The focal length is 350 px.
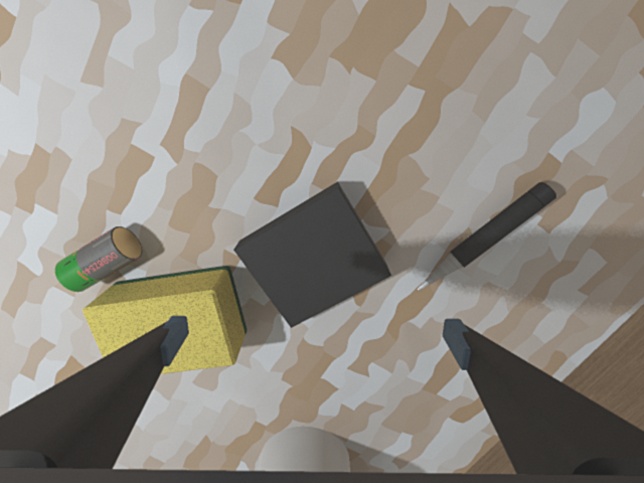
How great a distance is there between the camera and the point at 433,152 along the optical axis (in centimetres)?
22.9

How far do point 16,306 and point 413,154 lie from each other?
31.6 centimetres

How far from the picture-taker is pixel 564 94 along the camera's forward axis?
217mm

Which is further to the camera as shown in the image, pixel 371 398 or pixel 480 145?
pixel 371 398

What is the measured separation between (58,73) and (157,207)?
0.097 metres

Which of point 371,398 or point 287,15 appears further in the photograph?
point 371,398

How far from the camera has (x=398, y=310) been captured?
0.269 m

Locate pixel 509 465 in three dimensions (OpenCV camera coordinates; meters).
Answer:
(0.820, 0.979, 1.563)

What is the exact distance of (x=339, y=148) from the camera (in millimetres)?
228

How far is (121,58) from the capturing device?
0.211 meters

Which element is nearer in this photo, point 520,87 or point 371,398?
point 520,87

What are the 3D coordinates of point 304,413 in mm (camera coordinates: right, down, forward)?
(-15, 147, 303)

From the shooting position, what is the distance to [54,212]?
243 mm

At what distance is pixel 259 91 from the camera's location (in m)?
0.217

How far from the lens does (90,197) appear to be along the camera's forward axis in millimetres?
240

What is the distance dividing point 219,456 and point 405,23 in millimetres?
370

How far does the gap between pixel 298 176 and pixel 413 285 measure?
11.5cm
